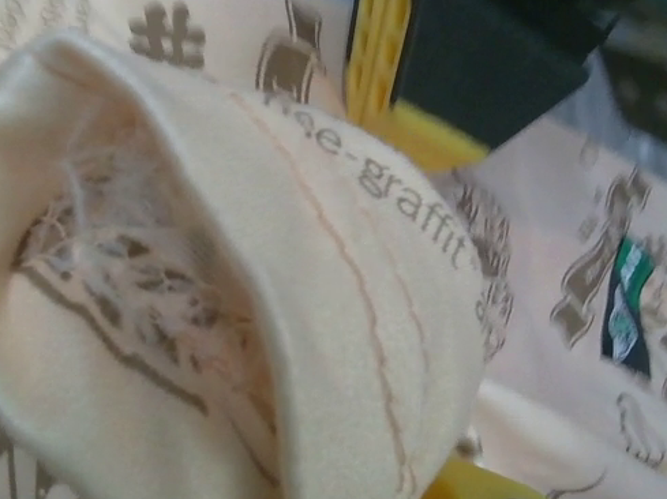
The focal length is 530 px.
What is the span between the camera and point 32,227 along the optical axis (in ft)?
0.22

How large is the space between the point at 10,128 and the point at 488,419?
16.8cm

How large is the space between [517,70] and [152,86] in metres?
0.11

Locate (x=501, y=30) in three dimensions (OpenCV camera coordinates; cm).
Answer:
(4.3, -5.6, 13.9)

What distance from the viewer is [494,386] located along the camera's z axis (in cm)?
19.3

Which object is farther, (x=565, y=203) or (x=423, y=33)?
(x=565, y=203)

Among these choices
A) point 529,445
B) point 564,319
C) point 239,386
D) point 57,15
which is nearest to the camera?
point 239,386

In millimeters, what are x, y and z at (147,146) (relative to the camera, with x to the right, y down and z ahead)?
(-23, -13, 66)

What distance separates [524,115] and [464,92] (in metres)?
0.02

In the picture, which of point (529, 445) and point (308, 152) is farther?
point (529, 445)

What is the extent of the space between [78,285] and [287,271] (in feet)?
0.09

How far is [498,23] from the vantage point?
0.14 meters

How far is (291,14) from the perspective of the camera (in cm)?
17.7

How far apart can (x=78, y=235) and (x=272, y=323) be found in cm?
2.9

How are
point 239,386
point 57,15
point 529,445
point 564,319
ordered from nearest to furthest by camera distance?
point 239,386
point 57,15
point 529,445
point 564,319

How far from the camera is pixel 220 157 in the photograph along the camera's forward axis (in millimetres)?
62

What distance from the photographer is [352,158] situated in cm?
7.7

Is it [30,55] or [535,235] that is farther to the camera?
[535,235]

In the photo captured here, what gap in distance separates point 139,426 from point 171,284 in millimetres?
16

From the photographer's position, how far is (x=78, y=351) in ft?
0.20

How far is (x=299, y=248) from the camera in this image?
62mm

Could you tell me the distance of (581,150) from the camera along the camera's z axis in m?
0.30

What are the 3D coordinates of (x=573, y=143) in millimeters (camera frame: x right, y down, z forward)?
(130, -58, 297)
